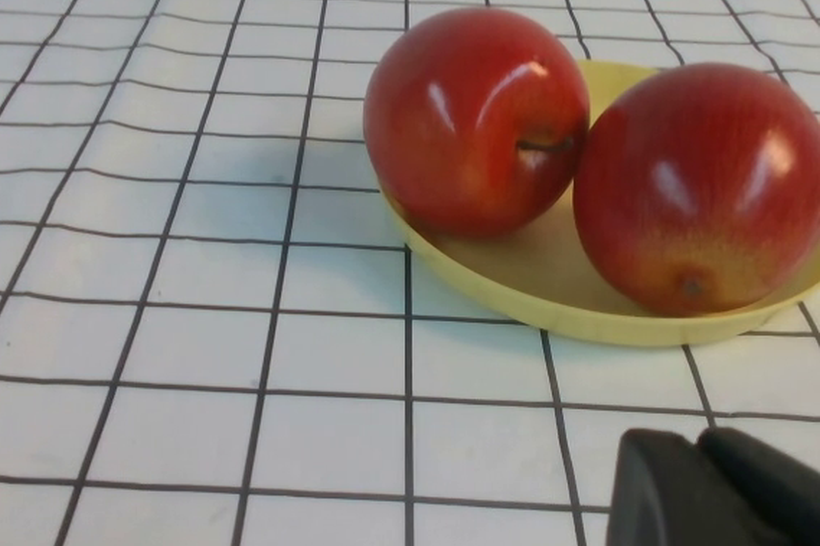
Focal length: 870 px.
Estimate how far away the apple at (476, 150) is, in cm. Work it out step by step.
True span ~ 8.0 cm
Opposite edges: (476, 7), (476, 235)
Span in pixels = 235 - 7 = 228 px
Distance from the camera = focal length * true span / span in pixels = 870 * 8.0 / 228 = 30.5 cm
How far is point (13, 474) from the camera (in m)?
0.266
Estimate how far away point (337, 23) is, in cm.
50.7
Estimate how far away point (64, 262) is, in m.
0.342
